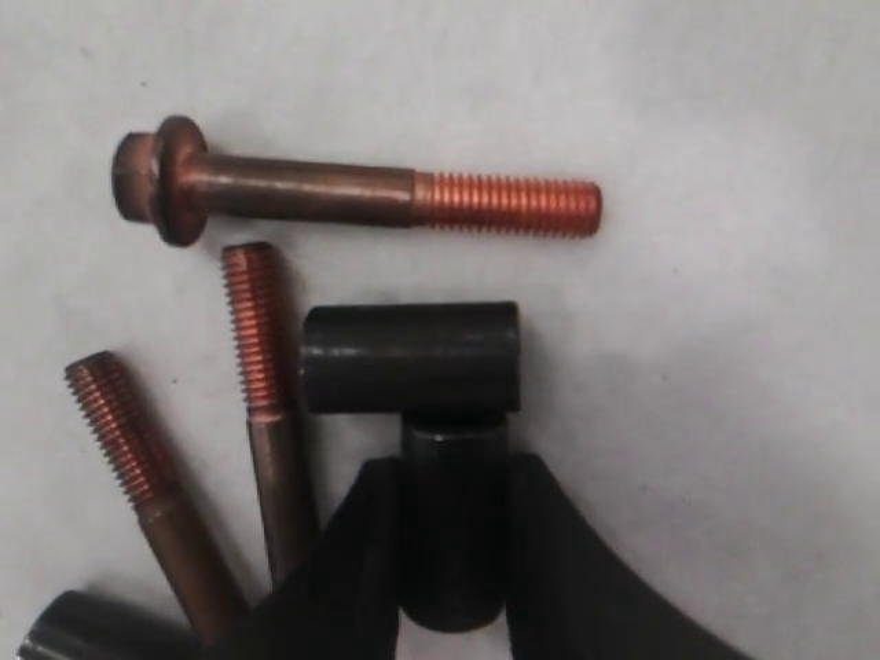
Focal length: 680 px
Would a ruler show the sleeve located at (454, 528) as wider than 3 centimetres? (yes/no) no
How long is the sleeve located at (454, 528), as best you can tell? About 3.5 centimetres, I think.
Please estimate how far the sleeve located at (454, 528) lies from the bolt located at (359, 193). Straight line: 5.3 centimetres.
